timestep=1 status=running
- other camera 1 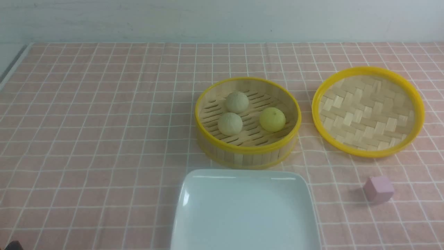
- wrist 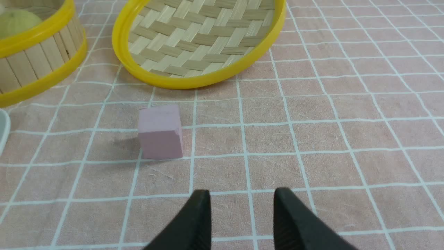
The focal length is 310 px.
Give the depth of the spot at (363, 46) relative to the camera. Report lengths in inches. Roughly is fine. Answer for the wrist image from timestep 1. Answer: It's roughly 17 inches from the lens.
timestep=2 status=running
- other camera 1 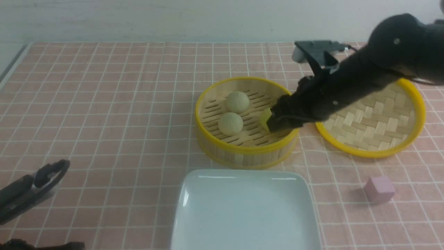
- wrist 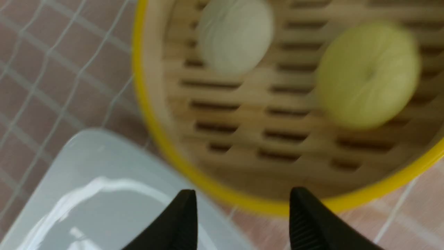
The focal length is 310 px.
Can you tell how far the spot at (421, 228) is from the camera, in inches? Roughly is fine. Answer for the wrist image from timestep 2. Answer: 8 inches or so.
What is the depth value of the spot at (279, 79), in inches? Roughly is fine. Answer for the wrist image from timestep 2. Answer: The spot at (279, 79) sits about 9 inches away.
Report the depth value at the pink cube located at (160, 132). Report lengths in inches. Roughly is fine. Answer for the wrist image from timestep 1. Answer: About 10 inches.
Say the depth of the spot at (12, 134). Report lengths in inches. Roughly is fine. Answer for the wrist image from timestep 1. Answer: Estimated at 12 inches.
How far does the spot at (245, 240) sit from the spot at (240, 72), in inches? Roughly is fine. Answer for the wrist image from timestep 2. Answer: 5 inches
